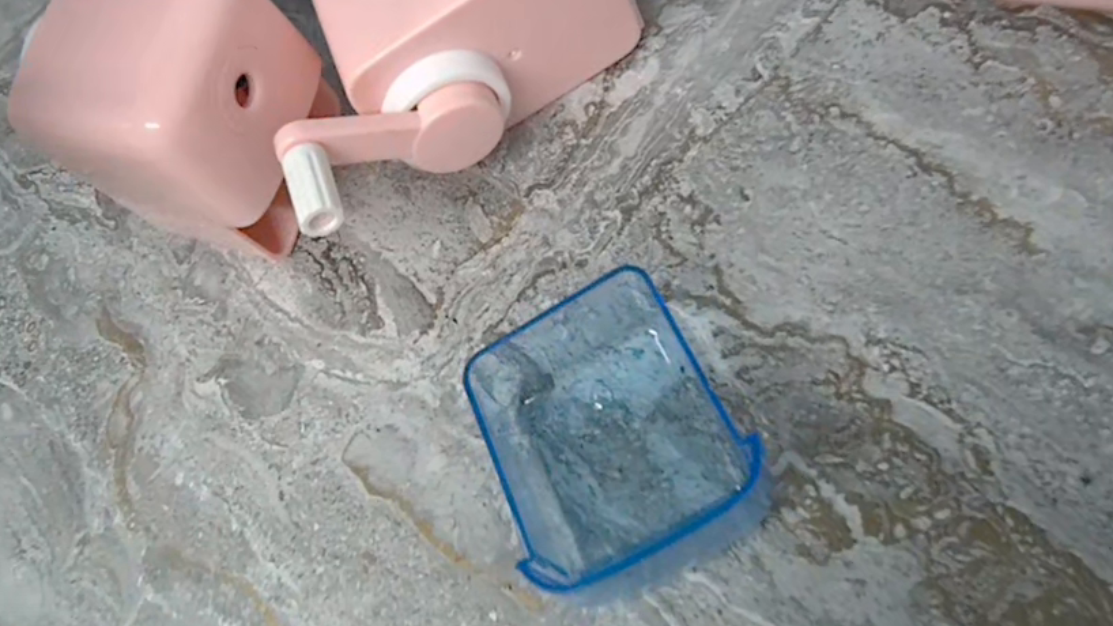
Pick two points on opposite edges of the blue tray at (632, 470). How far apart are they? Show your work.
Real size ≈ 5.6 cm
Opposite edges: (508, 500), (710, 385)
Apparent size = √((710 - 508)² + (500 - 385)²) = 232 px
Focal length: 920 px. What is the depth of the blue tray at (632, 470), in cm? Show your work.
Depth = focal length × real size / apparent size = 920 × 5.6 / 232 = 22.2 cm
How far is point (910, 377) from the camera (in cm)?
20.4
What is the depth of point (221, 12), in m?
0.231
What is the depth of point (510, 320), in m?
0.249
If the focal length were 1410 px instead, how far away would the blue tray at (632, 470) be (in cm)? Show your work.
Depth = focal length × real size / apparent size = 1410 × 5.6 / 232 = 34.0 cm
